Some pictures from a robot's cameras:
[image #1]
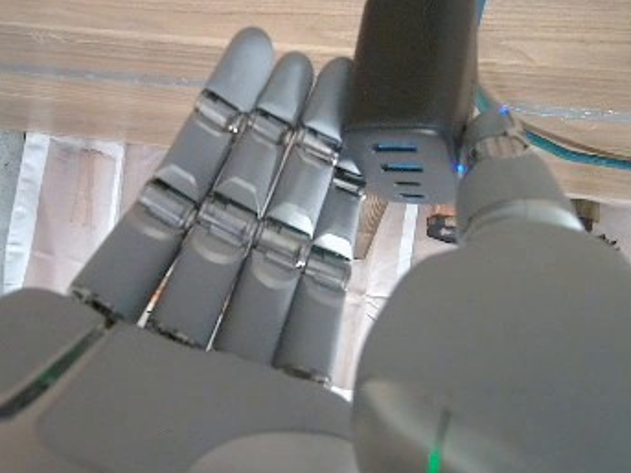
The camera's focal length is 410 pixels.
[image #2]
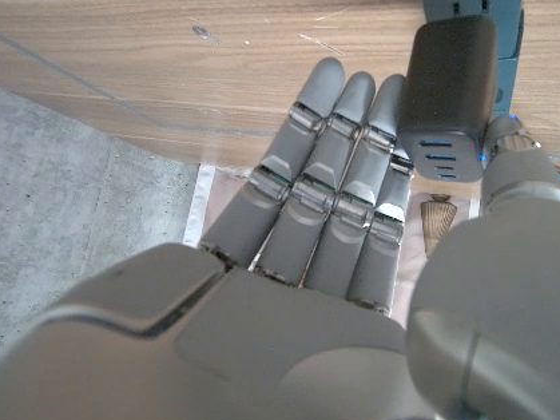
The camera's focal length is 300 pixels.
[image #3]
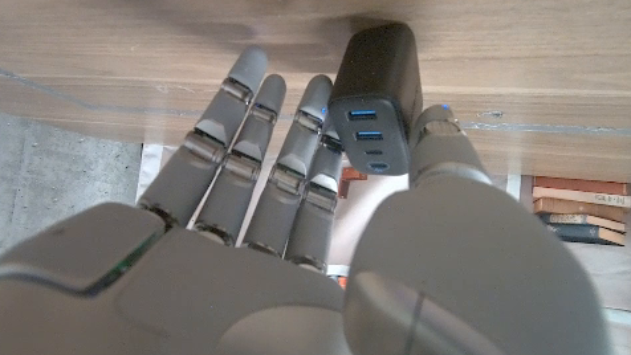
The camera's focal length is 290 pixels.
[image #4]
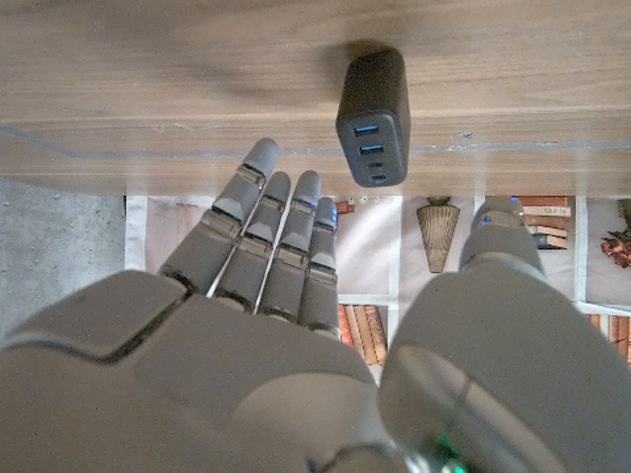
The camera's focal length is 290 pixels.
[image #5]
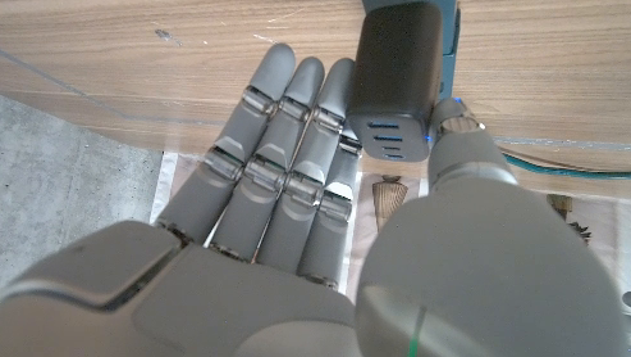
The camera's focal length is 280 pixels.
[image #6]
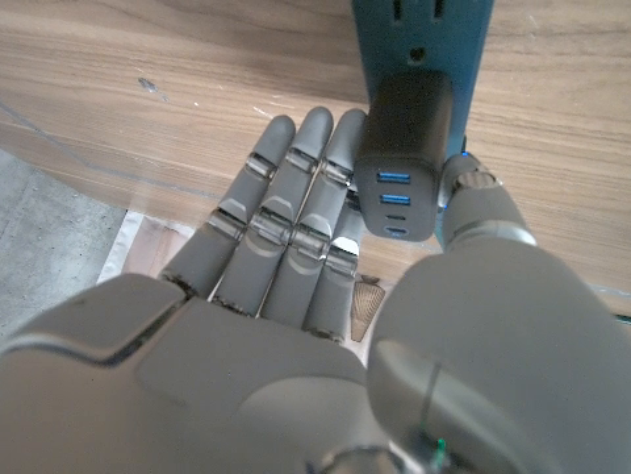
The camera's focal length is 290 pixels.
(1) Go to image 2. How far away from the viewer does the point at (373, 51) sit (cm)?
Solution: approximately 23.0 centimetres
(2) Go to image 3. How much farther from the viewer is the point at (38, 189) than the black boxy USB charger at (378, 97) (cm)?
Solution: approximately 35.0 centimetres
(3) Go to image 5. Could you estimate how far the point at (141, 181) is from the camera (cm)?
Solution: approximately 83.0 centimetres
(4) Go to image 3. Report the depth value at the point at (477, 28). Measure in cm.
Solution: approximately 13.8 centimetres
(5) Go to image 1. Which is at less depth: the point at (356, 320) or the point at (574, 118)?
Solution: the point at (574, 118)
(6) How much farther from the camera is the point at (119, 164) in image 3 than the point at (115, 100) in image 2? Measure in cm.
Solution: 12.4 centimetres
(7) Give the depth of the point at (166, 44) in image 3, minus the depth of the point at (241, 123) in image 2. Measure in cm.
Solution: -30.6 centimetres
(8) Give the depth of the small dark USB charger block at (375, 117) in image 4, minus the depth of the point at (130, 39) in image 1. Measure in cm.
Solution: -22.4 centimetres
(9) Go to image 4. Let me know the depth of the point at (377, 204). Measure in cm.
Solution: approximately 56.9 centimetres
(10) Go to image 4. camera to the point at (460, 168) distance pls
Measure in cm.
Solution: approximately 38.2 centimetres
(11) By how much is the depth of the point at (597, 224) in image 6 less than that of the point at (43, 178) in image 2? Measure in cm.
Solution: 47.5 centimetres
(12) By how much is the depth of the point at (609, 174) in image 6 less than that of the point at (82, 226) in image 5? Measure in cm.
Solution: 50.6 centimetres
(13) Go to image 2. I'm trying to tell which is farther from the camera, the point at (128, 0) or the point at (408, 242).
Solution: the point at (408, 242)
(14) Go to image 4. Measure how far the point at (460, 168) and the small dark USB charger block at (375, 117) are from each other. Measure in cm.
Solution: approximately 28.8 centimetres
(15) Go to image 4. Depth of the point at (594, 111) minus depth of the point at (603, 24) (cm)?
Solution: approximately 8.5 centimetres
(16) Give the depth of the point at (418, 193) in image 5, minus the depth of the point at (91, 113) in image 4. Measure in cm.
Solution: 43.4 centimetres
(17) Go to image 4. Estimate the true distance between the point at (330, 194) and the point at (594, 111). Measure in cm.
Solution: approximately 37.9 centimetres
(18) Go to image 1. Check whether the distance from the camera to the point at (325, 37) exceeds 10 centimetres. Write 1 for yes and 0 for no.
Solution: 1
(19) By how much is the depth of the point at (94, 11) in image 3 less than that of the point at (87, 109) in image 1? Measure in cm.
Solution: 41.5 centimetres
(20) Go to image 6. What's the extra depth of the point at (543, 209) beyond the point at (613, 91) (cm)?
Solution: approximately 7.2 centimetres
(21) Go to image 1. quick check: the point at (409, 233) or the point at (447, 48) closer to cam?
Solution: the point at (447, 48)
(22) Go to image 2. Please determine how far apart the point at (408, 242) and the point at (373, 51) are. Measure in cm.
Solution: approximately 47.3 centimetres
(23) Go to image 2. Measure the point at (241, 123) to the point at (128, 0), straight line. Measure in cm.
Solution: approximately 21.9 centimetres
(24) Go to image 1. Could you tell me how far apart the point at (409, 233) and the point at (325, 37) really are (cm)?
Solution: approximately 39.8 centimetres
